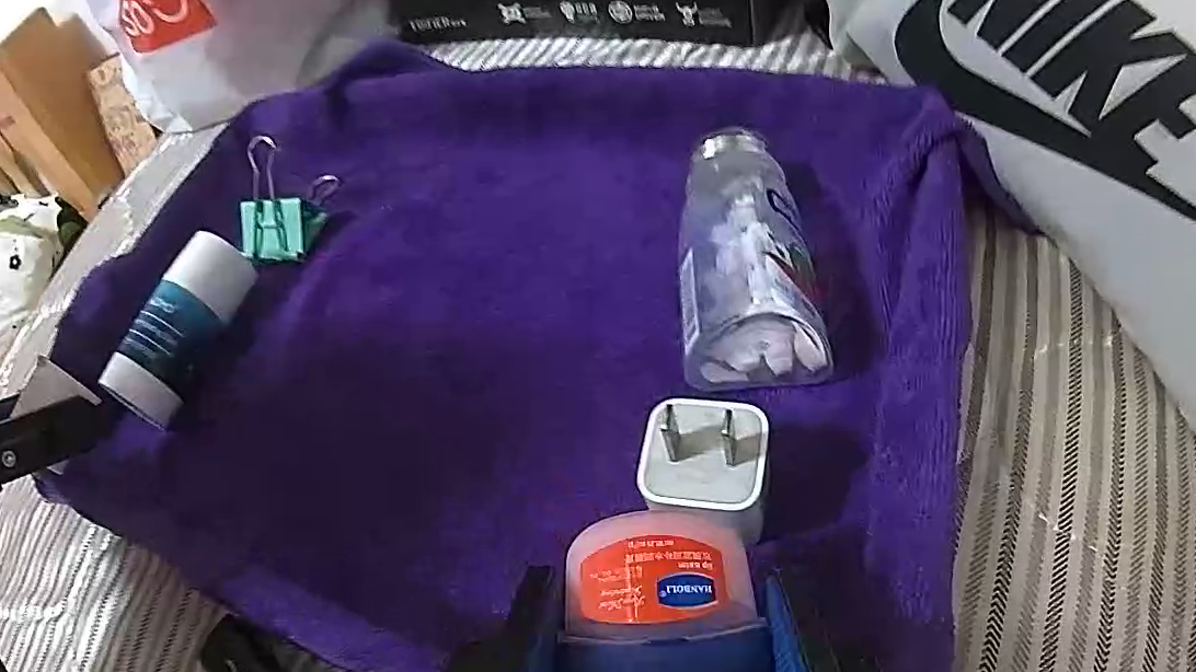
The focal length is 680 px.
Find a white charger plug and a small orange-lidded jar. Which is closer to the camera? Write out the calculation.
White charger plug: pixel (706, 466), depth ≈ 14.6 cm
Small orange-lidded jar: pixel (657, 587), depth ≈ 10.6 cm
Comparison: 10.6 < 14.6
Closer to the camera: small orange-lidded jar
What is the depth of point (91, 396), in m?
0.164
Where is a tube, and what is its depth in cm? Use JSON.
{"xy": [175, 329], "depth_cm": 20.6}
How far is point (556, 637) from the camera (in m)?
0.102
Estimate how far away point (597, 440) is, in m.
0.185
